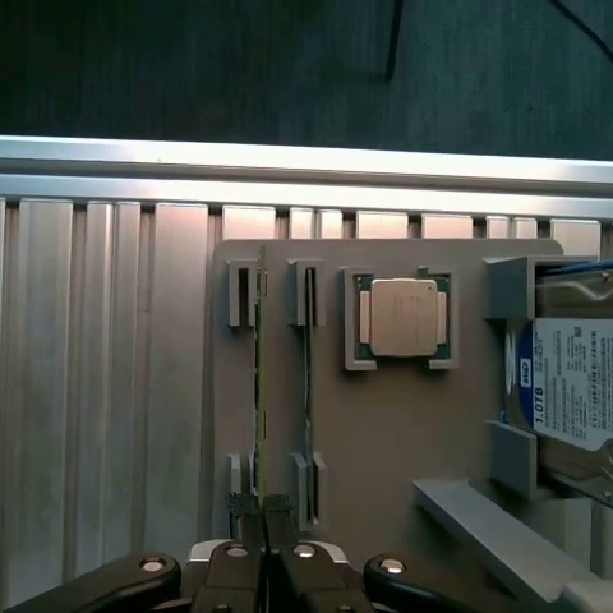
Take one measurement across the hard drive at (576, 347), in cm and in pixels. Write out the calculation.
Actual size ~ 10.5 cm
Opposite edges: (576, 264), (576, 489)
Size in the image = 489 - 264 = 225 px
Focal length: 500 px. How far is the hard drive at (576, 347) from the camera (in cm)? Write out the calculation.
Distance from the camera = focal length * actual size / size in the image = 500 * 10.5 / 225 = 23.3 cm
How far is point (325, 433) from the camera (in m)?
0.288
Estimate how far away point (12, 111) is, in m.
1.120
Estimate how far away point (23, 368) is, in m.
0.294
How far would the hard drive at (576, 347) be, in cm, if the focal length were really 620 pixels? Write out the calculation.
Distance from the camera = focal length * actual size / size in the image = 620 * 10.5 / 225 = 28.9 cm
